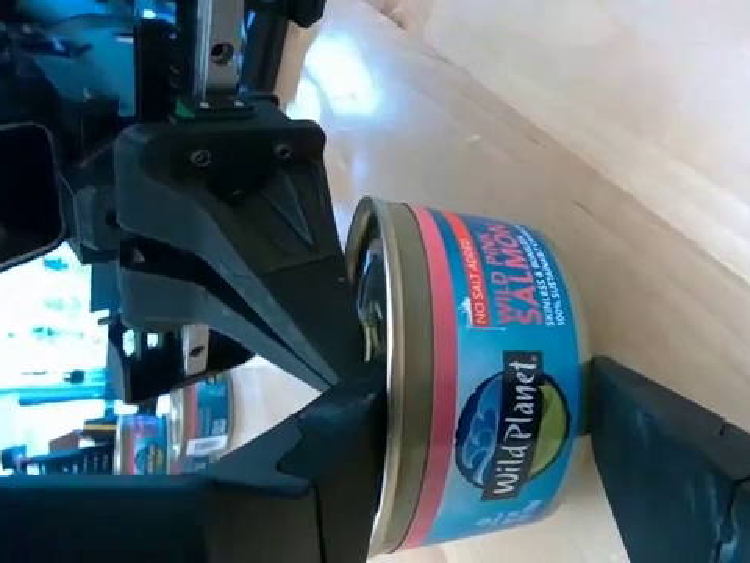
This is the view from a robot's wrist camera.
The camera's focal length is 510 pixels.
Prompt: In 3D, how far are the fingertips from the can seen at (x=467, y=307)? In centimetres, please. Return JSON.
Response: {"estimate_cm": 2.2}

